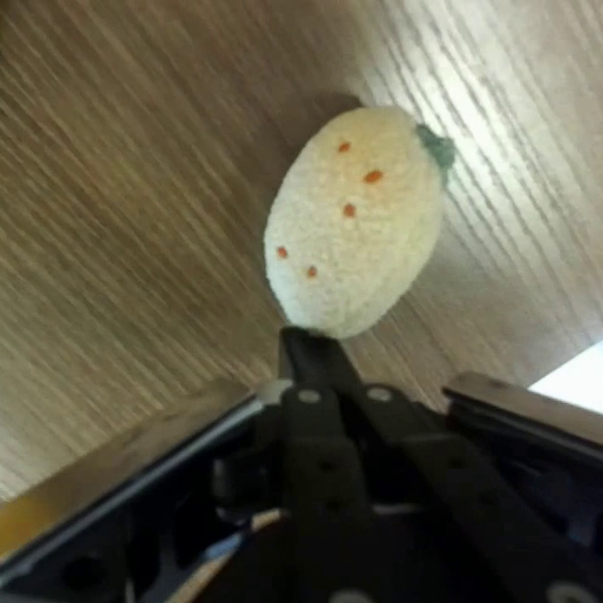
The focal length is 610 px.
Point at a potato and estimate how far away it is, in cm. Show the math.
Pixel: (358, 222)
Edges: (317, 331), (394, 107)
Size in pixels = √((394 - 317)² + (331 - 107)²) = 237 px
Actual size ≈ 5.7 cm
Depth = focal length · actual size / size in pixels = 610 · 5.7 / 237 = 14.7 cm
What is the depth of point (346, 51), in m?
0.16
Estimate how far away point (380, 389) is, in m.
0.13
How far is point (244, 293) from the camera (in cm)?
17.9
